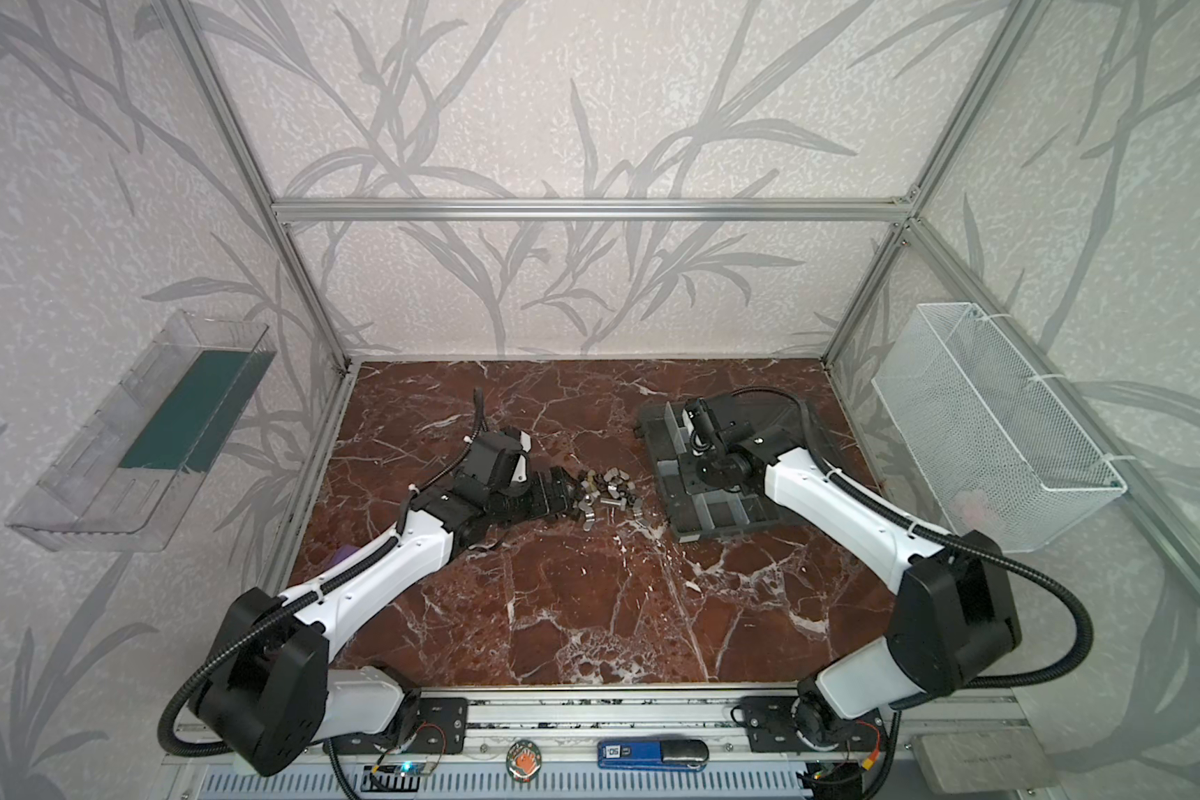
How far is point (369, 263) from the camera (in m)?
1.07
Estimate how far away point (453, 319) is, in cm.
119.9
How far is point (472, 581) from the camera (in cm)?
89.8
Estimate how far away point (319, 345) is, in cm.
119.7
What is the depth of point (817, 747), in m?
0.72
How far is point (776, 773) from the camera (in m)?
0.72
